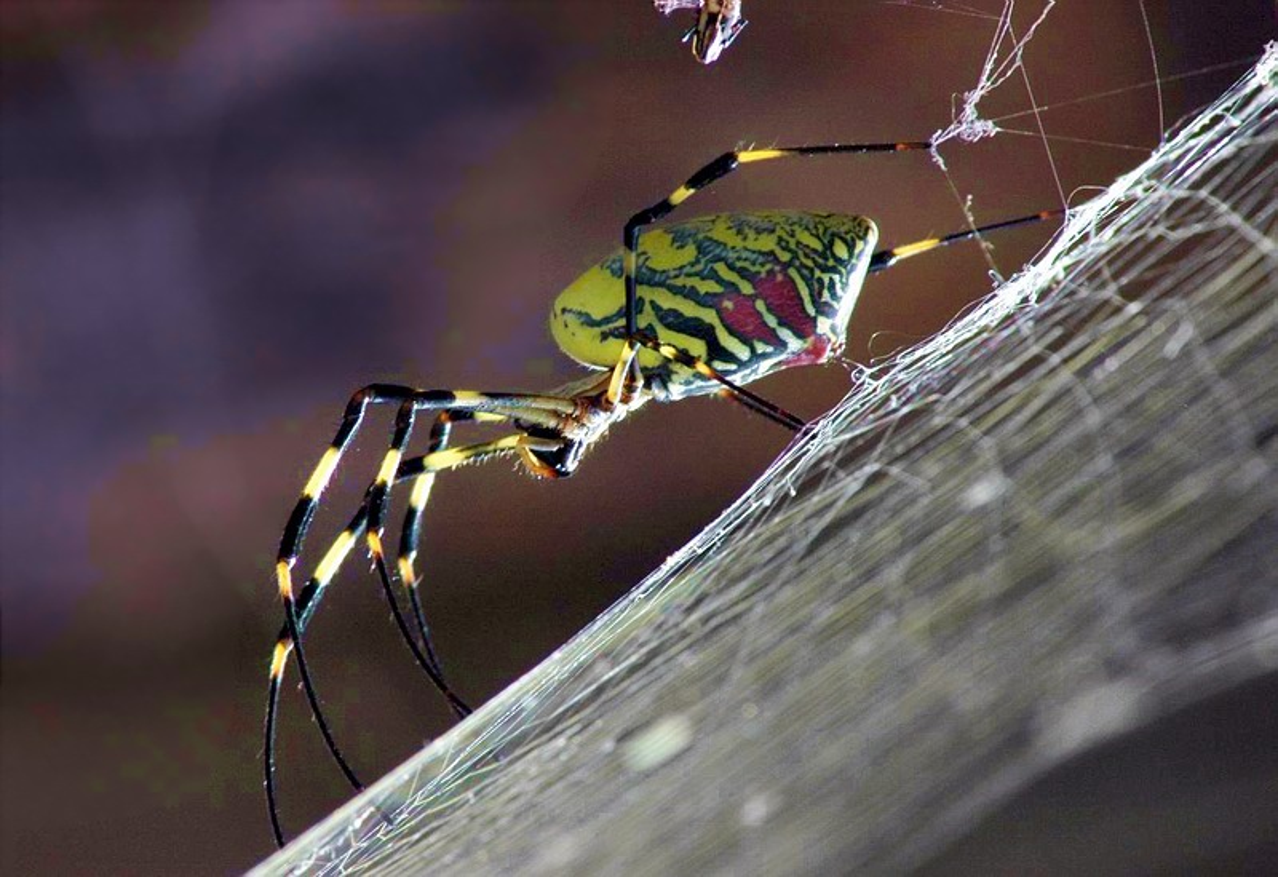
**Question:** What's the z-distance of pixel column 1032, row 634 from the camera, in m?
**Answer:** 0.065 m.

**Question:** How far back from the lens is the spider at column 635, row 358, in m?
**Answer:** Depth: 0.085 m.

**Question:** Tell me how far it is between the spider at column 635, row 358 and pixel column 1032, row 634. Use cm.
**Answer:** Just about 2.6 cm.

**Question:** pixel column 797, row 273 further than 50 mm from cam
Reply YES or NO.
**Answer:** YES

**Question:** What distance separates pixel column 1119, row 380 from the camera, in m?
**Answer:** Estimated at 0.063 m.

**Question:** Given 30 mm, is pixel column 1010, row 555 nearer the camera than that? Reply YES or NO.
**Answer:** NO

